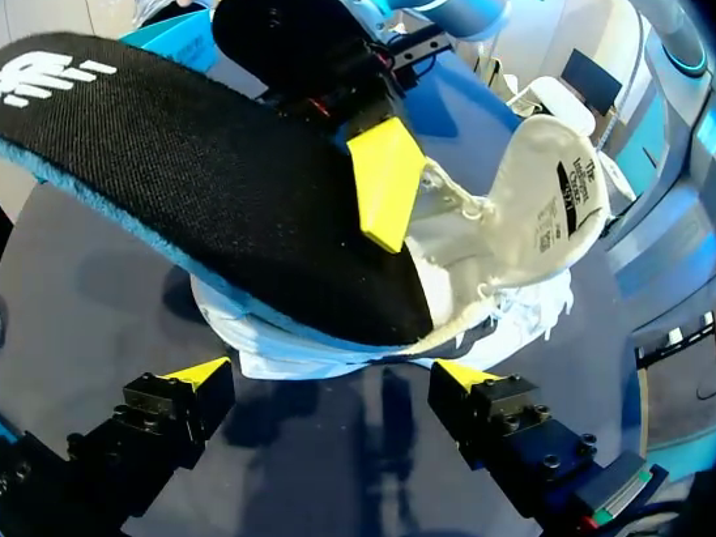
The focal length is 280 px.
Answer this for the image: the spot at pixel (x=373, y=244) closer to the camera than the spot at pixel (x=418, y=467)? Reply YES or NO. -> YES.
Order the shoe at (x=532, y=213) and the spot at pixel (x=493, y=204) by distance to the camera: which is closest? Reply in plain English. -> It's the shoe at (x=532, y=213).
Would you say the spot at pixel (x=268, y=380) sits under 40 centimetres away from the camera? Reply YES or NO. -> YES.
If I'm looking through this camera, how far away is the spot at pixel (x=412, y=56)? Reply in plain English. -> 10.9 centimetres or so.
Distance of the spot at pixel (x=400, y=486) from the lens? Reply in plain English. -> That's 15.3 centimetres.
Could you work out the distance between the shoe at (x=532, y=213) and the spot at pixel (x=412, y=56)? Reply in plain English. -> Around 10.0 centimetres.
